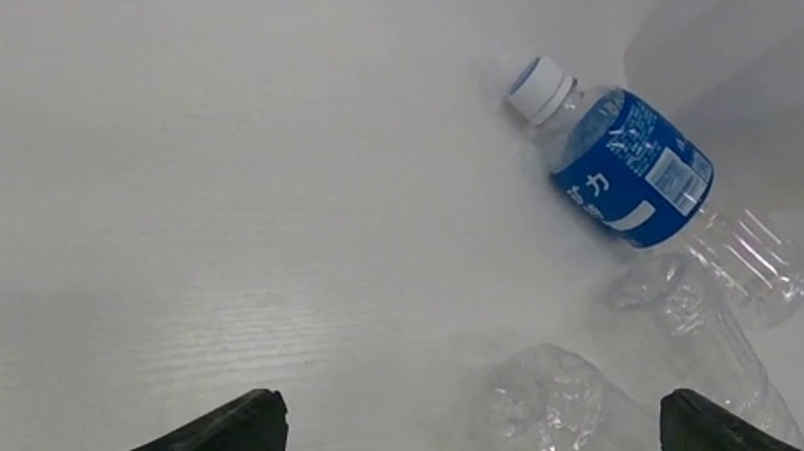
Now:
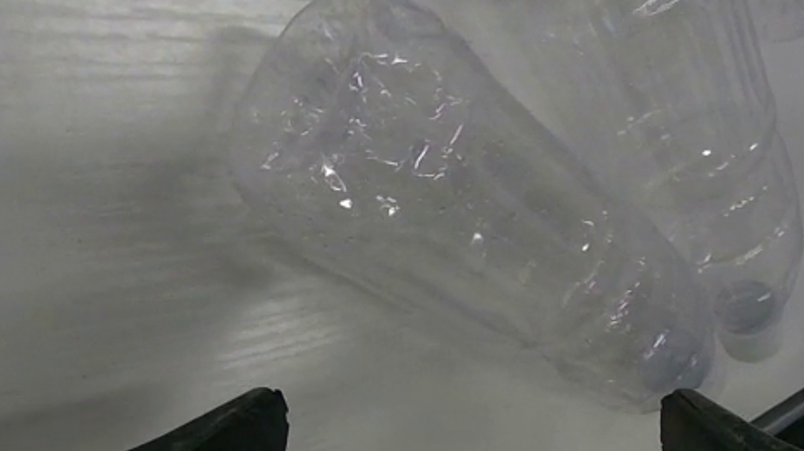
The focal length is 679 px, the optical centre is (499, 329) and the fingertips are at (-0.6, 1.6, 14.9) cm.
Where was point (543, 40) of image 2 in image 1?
[621, 349]
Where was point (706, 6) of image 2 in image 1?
[710, 326]
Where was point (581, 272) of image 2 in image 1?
out of view
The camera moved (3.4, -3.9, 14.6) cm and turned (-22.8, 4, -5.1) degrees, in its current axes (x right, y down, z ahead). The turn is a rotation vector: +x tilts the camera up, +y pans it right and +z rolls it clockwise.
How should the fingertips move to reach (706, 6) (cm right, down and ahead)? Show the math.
In image 1: (710, 326)
Lens distortion: too large to triangulate
Depth ~ 26.9 cm
Right of the camera ~ 8.3 cm
Down from the camera ~ -13.0 cm
From the fingertips = (right, down, depth) - fingertips = (8.3, -13.0, 26.9) - (-0.6, 1.6, 14.9) = (8.9, -14.6, 12.0) cm
Between the fingers? no
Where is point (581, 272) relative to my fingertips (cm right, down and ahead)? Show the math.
In image 1: out of view, so can't triangulate
Depth ~ 24.8 cm
Right of the camera = (x - centre x) * depth / focal length = (581 - 499) * 24.8 / 679 = 3.0 cm
Down from the camera = (y - centre y) * depth / focal length = (272 - 329) * 24.8 / 679 = -2.1 cm
From the fingertips = (right, down, depth) - fingertips = (3.0, -2.1, 24.8) - (-0.6, 1.6, 14.9) = (3.6, -3.7, 9.9) cm
Between the fingers? no
